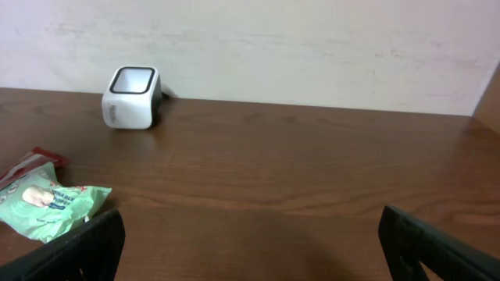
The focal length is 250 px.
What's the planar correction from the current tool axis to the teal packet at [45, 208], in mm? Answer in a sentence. The gripper should go 207 mm left and 99 mm down.
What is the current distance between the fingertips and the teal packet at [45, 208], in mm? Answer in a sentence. I estimate 264 mm.
